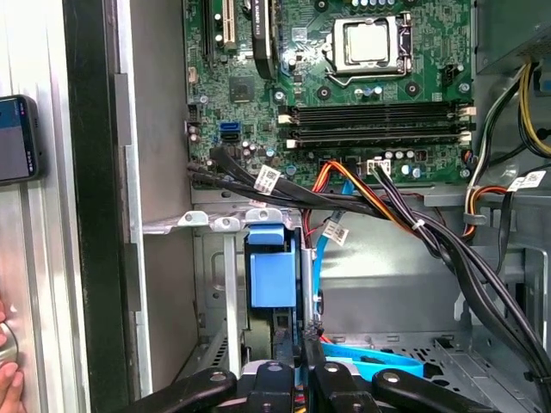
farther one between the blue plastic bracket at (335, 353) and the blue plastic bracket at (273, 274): The blue plastic bracket at (335, 353)
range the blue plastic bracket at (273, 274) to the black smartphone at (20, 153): 294 mm
